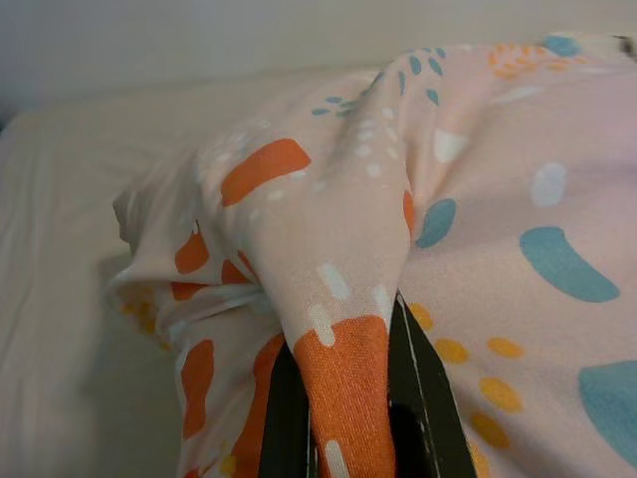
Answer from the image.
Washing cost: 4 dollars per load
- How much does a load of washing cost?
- 4 dollars
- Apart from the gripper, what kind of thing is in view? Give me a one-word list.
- Fabric
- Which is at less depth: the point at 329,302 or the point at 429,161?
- the point at 329,302
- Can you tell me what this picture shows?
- A dark gripper is holding up a fold of pale pink fabric printed with orange, teal, yellow and white shapes, above a plain pale cloth surface.
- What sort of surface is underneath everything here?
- A plain, pale cloth-like surface
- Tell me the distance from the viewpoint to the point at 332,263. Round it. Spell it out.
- eight centimetres
